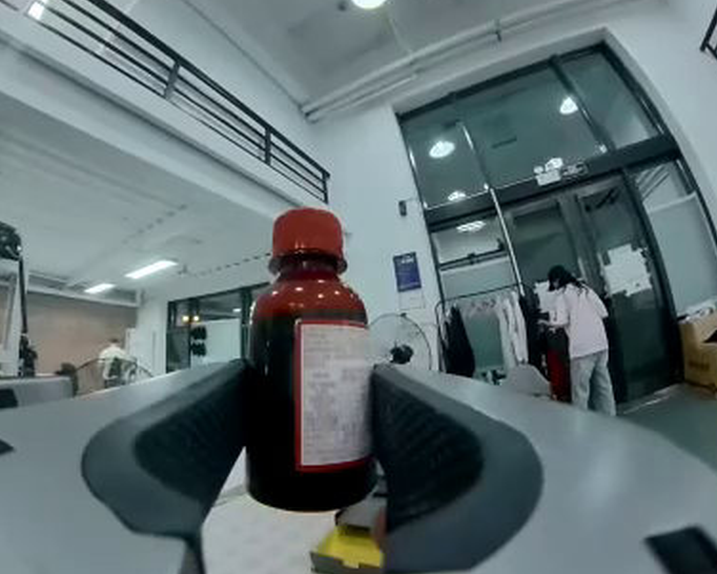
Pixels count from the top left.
Q: I need to know if the surface at (368,241) is closer than 3 metres to the camera. (Y/N)
A: N
Q: Out of the surface at (460,189) and the surface at (218,50), which is closer in?
A: surface at (218,50)
Q: Are the camera and the surface at (218,266) separated by more than 2.2 metres? (Y/N)
A: Y
Q: Where along the depth axis is the surface at (172,73), counting from the camera, in m? Leave out the unit.
A: 1.77
Q: Work out how far the surface at (258,107) is from the camera's viewpoint. Use m. Leave out the unit.
A: 3.10
Q: distance camera the surface at (479,84)
Use m. Leave out the unit.
A: 3.82
Q: How far would I have to move to get from the surface at (368,241) to the surface at (172,73) in a straight line, in m? Leave out the unit.
A: 3.11
